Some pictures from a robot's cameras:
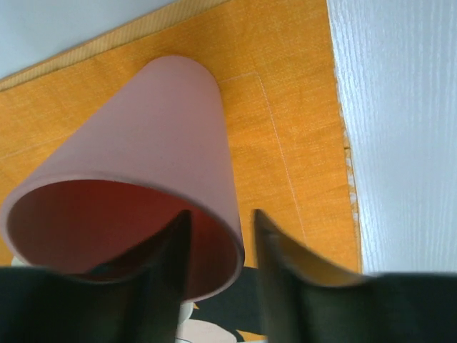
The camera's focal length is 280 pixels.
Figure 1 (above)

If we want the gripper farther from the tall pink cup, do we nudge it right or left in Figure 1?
right

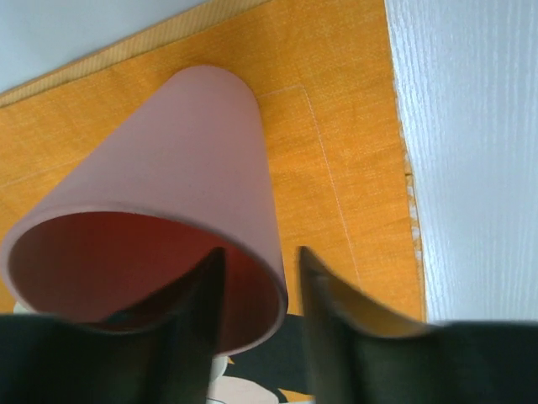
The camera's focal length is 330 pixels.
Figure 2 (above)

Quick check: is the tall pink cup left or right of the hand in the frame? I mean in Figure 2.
left

